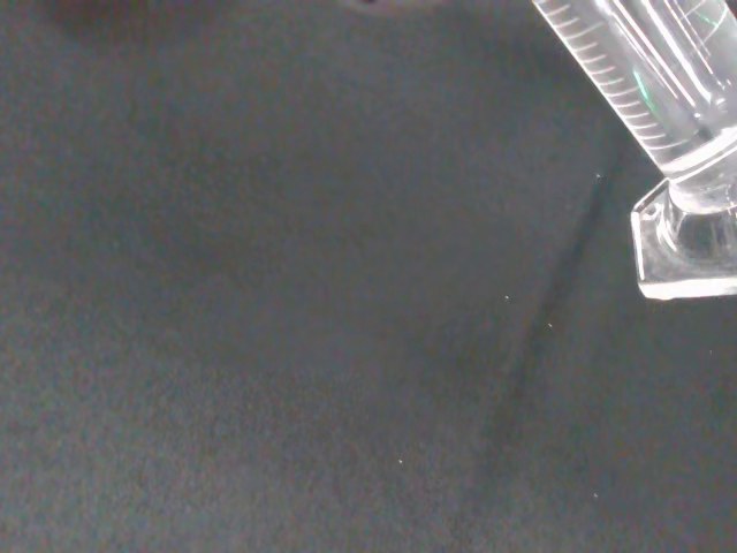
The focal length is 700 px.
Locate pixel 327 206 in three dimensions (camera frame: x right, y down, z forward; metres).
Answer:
(-0.016, -0.025, 0.251)

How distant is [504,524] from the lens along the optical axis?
9.76 inches

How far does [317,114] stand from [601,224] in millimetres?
112

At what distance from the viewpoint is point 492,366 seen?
0.827 feet

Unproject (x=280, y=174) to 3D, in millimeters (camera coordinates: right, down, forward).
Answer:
(-32, -37, 250)

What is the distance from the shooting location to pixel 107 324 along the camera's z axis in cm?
23.9

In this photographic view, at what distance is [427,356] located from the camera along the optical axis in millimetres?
250

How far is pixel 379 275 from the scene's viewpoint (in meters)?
0.250

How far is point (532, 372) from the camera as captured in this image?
0.832 feet

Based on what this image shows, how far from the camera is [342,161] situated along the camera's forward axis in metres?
0.253

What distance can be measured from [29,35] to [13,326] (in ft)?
0.330

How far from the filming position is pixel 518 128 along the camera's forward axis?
26.1 centimetres

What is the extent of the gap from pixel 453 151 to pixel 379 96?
3.4 centimetres

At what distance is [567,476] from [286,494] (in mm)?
99

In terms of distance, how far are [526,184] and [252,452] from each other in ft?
0.448

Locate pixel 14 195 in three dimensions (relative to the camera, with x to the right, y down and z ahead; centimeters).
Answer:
(-12.1, -2.8, 24.0)

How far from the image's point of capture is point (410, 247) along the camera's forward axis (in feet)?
0.829

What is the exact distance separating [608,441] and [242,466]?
0.426 feet
